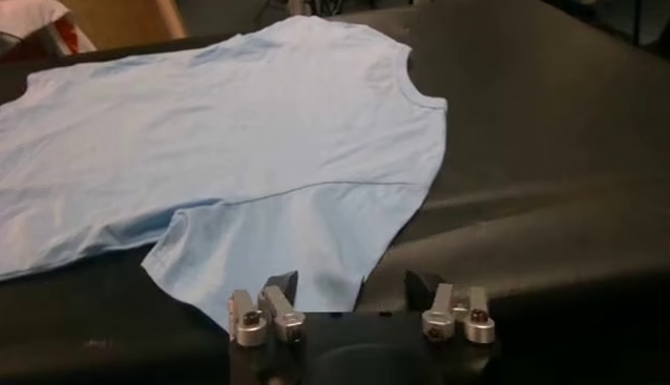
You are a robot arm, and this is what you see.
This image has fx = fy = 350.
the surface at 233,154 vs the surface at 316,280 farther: surface at 233,154
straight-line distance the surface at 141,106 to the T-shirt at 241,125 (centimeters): 16.8
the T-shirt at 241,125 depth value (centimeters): 40.0
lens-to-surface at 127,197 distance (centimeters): 32.8
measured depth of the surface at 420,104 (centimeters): 39.2
